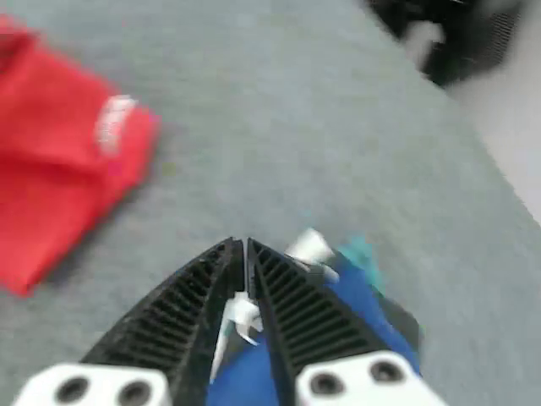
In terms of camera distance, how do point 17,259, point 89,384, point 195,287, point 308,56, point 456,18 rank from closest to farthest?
point 89,384 → point 195,287 → point 17,259 → point 308,56 → point 456,18

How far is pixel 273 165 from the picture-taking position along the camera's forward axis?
0.322m

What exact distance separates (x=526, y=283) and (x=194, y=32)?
449 millimetres

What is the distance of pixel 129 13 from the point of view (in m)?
0.282

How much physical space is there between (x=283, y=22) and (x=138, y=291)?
252 mm

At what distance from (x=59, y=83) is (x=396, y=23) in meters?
1.360

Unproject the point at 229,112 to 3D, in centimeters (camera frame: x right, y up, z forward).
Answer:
(-4.0, 7.4, 30.9)

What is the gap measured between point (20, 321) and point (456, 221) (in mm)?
394

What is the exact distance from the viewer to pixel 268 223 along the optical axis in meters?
0.317

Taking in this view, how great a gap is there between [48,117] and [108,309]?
13.3cm

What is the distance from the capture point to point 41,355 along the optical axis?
24.9cm

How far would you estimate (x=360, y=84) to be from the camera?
0.364m

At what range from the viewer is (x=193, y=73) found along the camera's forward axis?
0.298 metres

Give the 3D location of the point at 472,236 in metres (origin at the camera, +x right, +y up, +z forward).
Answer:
(0.210, -0.036, 0.414)

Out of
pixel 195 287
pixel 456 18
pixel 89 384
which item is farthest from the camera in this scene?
pixel 456 18

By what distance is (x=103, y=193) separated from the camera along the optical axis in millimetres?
257

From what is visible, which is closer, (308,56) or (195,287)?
(195,287)

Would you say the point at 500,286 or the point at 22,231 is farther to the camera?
the point at 500,286

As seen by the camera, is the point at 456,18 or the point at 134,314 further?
the point at 456,18

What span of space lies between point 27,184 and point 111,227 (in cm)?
5.7

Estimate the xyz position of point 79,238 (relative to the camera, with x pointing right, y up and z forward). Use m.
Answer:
(-0.132, -0.023, 0.254)

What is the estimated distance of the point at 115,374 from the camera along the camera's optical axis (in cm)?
7.4

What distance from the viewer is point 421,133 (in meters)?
0.391
